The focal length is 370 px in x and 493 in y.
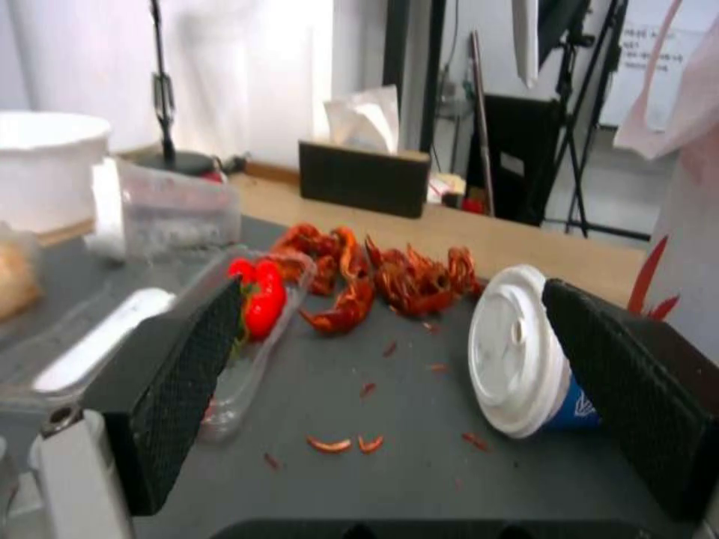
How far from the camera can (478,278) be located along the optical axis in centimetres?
46.7

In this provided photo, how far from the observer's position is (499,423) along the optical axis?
25.7 cm

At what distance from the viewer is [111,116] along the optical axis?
0.970 meters

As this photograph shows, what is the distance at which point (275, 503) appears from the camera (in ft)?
0.714

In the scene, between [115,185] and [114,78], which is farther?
[114,78]

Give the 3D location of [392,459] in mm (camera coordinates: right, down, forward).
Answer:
(23, 97, 248)

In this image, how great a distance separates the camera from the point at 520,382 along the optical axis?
0.234m

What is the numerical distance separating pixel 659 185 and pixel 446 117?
1.682 m

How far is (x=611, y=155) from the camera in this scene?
94.23 inches

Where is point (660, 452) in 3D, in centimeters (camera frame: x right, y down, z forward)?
(6.4, 2.9, 7.6)

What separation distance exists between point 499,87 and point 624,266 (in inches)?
92.38

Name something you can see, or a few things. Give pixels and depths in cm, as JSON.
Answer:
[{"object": "white lid", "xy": [524, 360], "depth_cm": 23.4}]

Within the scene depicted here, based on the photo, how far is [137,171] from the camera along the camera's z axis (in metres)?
0.411

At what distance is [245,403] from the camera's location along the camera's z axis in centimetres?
26.8

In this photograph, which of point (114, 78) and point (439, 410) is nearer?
point (439, 410)

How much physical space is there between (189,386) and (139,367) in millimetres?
14

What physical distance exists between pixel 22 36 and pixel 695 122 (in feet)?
4.680

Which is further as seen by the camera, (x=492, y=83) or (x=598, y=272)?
(x=492, y=83)
